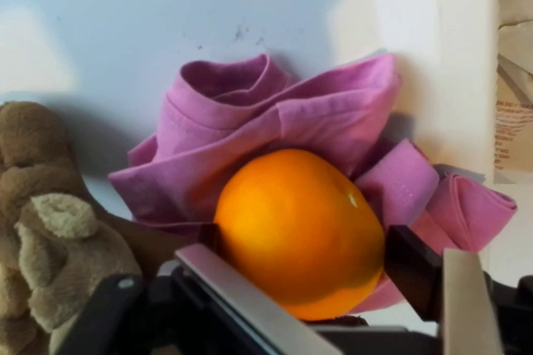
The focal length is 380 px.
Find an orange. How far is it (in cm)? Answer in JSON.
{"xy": [296, 229], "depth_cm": 13.9}
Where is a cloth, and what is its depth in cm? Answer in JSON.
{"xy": [231, 119], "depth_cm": 14.9}
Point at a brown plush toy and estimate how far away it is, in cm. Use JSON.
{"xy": [70, 249], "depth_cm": 14.1}
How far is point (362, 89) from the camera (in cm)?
15.8
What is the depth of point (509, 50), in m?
0.232
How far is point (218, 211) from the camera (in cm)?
16.2
